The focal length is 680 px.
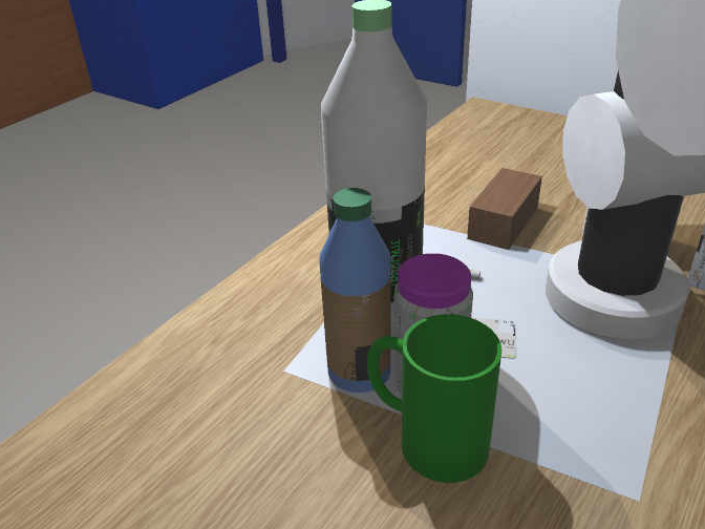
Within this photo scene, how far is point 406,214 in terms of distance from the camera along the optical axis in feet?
1.916

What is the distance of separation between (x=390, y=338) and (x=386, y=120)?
6.67 inches

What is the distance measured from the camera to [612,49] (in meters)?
0.999

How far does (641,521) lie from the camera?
50.2 cm

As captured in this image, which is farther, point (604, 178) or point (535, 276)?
point (535, 276)

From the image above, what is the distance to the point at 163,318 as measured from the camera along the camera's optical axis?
180.0 centimetres

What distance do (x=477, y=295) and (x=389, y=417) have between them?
194 millimetres

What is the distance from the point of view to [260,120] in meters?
2.852

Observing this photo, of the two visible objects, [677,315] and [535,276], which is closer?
[677,315]

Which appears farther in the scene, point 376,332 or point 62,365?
point 62,365

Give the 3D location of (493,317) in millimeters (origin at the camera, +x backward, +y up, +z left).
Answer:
(-693, -54, -143)

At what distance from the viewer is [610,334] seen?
2.151 feet

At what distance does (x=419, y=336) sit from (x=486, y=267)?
26.4 cm

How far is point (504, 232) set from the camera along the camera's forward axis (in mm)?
780

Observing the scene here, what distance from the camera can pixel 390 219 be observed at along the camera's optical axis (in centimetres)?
57.9

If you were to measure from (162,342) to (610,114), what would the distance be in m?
0.465

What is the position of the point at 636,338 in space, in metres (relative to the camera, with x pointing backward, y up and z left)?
(-0.654, -0.070, -0.269)

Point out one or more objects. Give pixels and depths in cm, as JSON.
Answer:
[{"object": "bottle", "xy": [378, 134], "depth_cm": 53.2}, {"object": "block", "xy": [504, 208], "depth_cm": 77.9}, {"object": "mug", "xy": [440, 403], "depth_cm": 48.4}]
